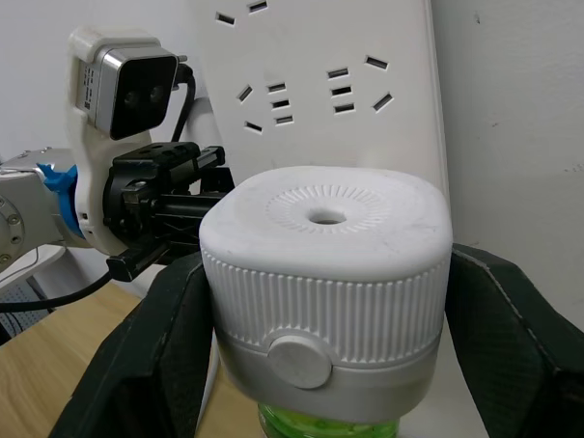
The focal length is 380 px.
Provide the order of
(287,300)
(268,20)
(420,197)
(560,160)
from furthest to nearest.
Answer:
1. (560,160)
2. (268,20)
3. (420,197)
4. (287,300)

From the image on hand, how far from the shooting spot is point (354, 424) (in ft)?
0.275

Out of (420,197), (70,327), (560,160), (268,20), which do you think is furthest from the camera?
(70,327)

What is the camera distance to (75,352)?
46.5 centimetres

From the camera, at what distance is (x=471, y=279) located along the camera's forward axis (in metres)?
0.082

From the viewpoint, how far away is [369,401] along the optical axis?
79 millimetres

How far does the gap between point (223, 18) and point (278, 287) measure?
0.107 m

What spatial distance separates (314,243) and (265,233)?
11mm

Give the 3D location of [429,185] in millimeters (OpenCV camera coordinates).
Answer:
(37, -9, 102)

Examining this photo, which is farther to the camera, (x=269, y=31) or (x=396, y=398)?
(x=269, y=31)

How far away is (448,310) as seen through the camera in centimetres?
9.5

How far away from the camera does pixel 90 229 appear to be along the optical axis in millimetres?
187

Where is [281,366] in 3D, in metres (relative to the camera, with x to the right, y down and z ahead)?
(-0.002, 0.031, 0.079)

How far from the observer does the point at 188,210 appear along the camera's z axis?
171 mm

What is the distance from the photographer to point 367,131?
13.3 cm

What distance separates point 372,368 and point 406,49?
9.6 cm

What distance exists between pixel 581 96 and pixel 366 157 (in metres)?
0.090

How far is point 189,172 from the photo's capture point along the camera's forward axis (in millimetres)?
199

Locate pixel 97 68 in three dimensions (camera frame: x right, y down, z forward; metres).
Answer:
(-0.083, -0.065, 0.159)

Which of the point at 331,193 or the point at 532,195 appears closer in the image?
the point at 331,193

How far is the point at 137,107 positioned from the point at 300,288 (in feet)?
0.479
